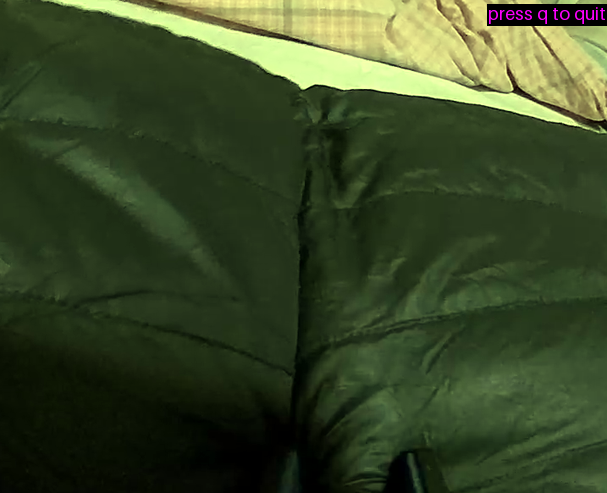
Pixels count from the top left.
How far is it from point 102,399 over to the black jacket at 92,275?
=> ~1.0in
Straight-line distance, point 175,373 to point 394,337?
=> ~2.0in
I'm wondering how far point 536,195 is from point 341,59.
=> ~12.0in
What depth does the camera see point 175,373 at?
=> ~4.0in
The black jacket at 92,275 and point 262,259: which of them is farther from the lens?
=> Point 262,259
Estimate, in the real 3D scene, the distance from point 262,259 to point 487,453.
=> ~2.8in
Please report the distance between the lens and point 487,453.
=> ~4.3in
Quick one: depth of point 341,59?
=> ~16.9in
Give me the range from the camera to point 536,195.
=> ~6.5in
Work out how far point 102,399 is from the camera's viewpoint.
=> ~3.6in
